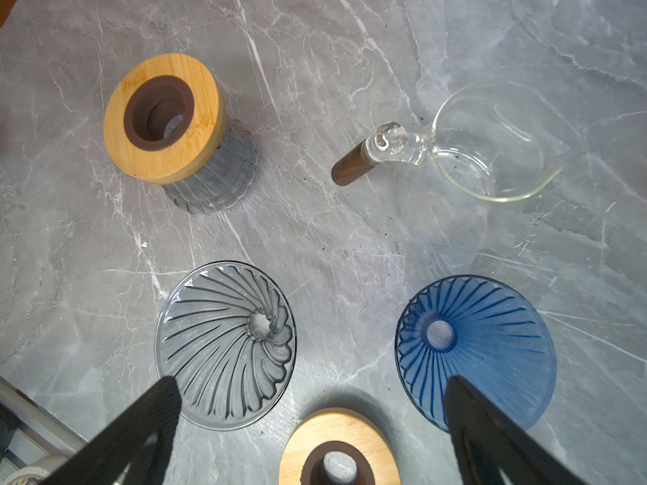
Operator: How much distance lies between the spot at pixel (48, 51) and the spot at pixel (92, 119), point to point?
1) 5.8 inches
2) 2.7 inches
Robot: 1)
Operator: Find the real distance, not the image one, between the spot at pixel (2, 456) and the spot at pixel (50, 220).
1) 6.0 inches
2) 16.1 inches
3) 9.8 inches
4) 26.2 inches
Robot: 3)
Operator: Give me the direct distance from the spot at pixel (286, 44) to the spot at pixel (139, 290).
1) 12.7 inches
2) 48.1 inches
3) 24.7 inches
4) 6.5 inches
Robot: 1)
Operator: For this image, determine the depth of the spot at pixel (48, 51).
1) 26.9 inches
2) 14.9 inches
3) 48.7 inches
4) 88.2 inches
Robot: 2)
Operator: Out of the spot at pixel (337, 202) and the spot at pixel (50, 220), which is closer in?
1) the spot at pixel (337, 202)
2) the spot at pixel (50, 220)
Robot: 1)
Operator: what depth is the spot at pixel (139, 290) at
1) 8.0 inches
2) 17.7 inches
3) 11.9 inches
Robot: 3)
